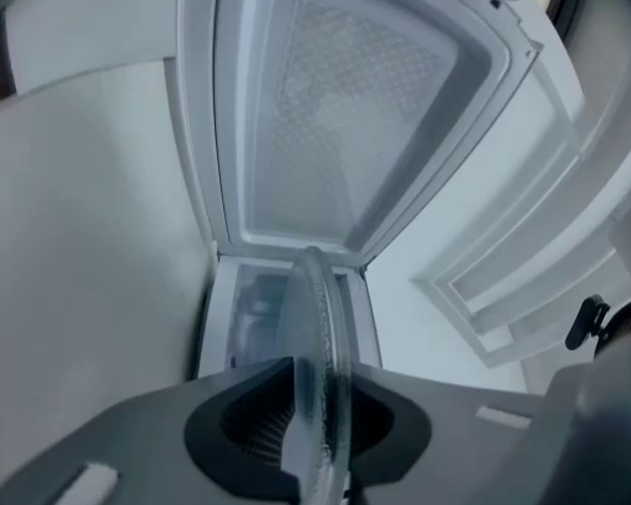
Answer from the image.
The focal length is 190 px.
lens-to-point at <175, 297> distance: 16 centimeters
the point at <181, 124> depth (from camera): 11 centimeters
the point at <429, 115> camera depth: 12 centimeters
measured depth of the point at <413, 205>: 20 centimeters
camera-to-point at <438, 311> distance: 83 centimeters
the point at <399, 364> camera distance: 60 centimeters
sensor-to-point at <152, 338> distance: 12 centimeters
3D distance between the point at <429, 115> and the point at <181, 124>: 20 centimeters
